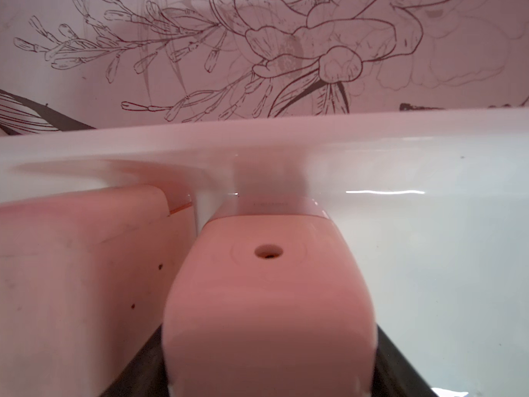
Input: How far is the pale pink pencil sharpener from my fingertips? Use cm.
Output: approx. 4cm
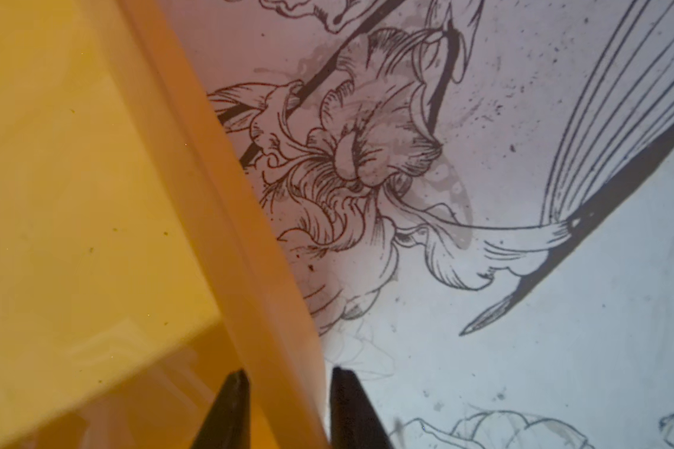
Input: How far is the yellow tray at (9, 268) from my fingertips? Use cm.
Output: approx. 14cm
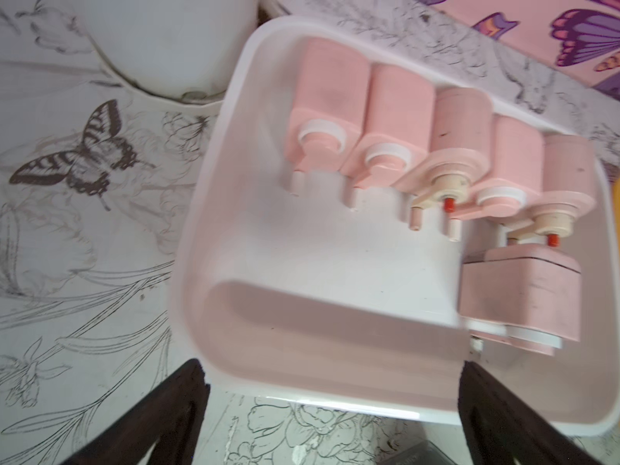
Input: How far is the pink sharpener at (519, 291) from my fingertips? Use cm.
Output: approx. 18cm
